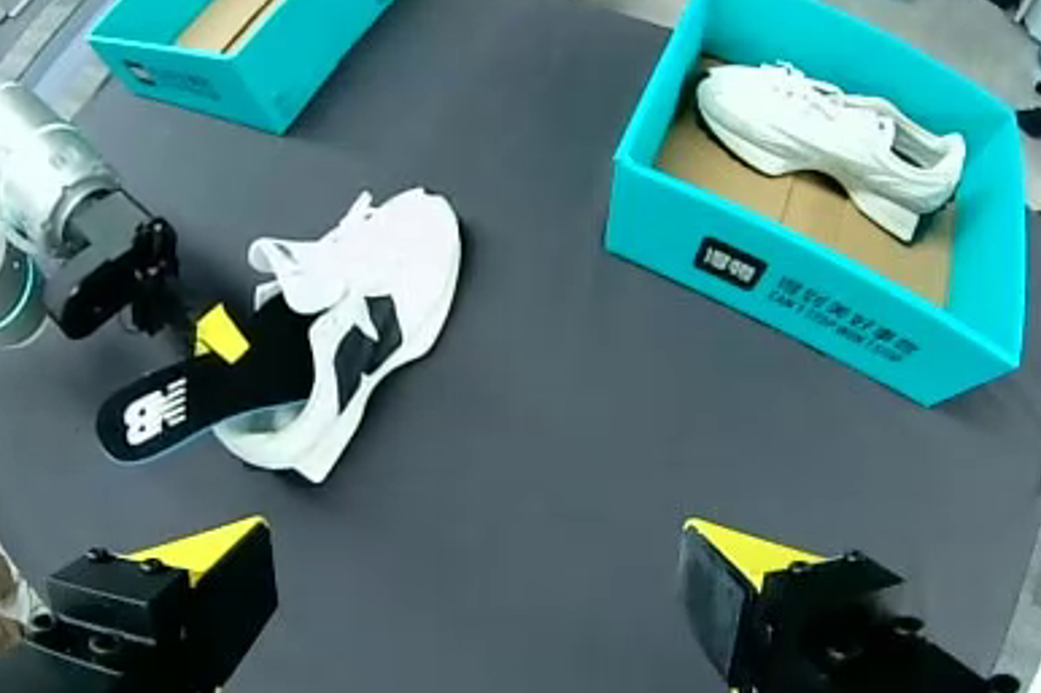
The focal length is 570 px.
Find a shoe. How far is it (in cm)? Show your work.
Position in the image: (373, 287)
Opposite edges: (313, 481), (366, 195)
Size in the image = sqrt((366 - 313)^2 + (481 - 195)^2) = 291 px
Actual size: about 25.5 cm
Depth = focal length * actual size / size in the image = 570 * 25.5 / 291 = 49.9 cm
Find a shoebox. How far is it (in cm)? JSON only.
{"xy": [926, 314], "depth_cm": 32.1}
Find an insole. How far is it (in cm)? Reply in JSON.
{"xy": [176, 403], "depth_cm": 36.1}
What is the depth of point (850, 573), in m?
0.072
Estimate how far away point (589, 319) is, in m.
0.499
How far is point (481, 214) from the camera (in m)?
0.551
